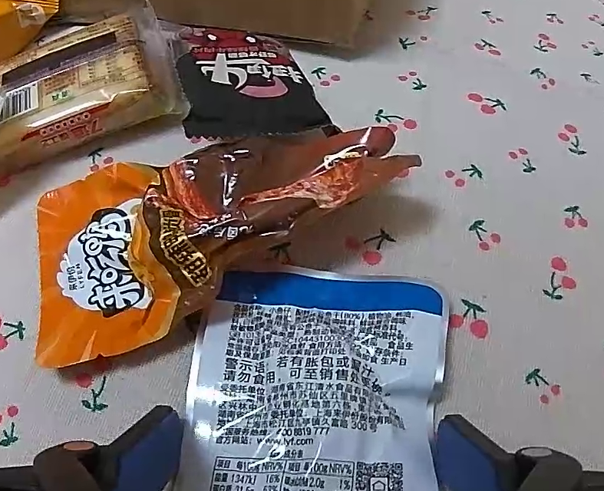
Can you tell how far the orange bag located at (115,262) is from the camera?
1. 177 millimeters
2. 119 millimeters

1.

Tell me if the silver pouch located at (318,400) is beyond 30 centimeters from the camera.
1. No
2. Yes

1.

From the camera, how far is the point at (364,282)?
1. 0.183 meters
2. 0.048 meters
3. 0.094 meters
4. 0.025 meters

1.

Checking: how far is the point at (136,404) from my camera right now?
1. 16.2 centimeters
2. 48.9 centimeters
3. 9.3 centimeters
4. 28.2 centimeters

1.

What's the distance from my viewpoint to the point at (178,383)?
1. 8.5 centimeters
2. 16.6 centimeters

2.

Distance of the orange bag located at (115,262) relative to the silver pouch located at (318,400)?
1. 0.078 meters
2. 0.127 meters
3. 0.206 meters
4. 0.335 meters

1.

